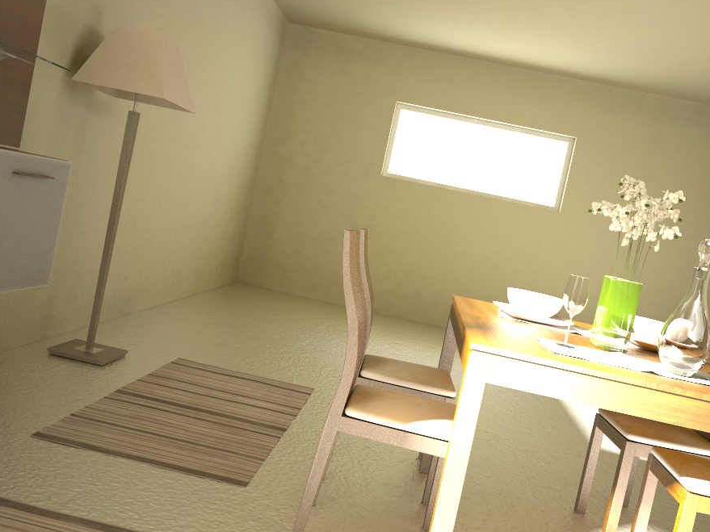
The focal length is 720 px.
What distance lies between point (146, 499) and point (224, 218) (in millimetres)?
4955

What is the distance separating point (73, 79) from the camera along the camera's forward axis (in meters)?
3.68

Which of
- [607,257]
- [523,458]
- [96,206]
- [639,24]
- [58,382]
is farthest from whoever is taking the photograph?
[607,257]

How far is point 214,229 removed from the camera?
6.93 meters

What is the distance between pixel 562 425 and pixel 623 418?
1.80m

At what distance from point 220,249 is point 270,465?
4.59 meters

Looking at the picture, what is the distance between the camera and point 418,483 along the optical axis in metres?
3.07

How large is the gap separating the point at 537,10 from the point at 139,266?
3742 millimetres

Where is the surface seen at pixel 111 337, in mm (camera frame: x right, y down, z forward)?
(-1509, 446, 4506)

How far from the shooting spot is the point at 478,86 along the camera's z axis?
785 cm

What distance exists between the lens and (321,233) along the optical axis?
8.12 meters

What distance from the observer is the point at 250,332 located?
5.58 m

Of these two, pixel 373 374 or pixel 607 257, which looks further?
pixel 607 257

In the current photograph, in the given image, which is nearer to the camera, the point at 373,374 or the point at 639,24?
the point at 373,374

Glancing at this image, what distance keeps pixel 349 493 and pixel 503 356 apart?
3.68 ft

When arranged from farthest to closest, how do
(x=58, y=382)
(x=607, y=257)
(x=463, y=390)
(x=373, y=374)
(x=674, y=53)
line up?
(x=607, y=257), (x=674, y=53), (x=58, y=382), (x=373, y=374), (x=463, y=390)

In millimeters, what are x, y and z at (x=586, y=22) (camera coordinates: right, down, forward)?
(1902, -2008, 5809)

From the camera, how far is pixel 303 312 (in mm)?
7069

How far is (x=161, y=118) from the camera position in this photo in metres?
5.08

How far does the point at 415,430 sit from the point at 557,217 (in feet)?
19.9

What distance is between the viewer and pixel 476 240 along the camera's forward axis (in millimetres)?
7949

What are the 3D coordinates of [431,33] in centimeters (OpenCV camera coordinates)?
(77, -235, 717)

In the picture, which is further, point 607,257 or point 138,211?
point 607,257
